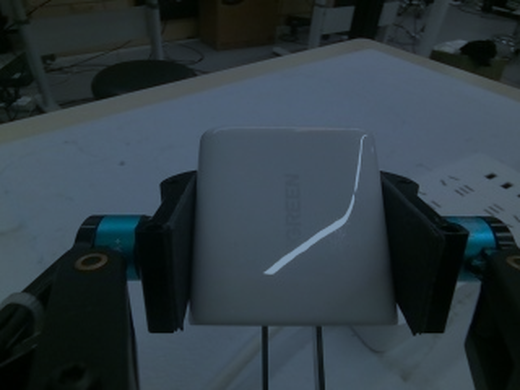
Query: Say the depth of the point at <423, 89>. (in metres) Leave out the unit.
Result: 0.513
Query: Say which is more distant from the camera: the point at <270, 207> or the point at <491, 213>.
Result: point at <491, 213>
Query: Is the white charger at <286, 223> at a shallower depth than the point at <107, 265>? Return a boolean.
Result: False
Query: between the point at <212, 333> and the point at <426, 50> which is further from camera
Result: point at <426, 50>
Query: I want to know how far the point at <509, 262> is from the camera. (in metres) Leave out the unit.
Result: 0.069
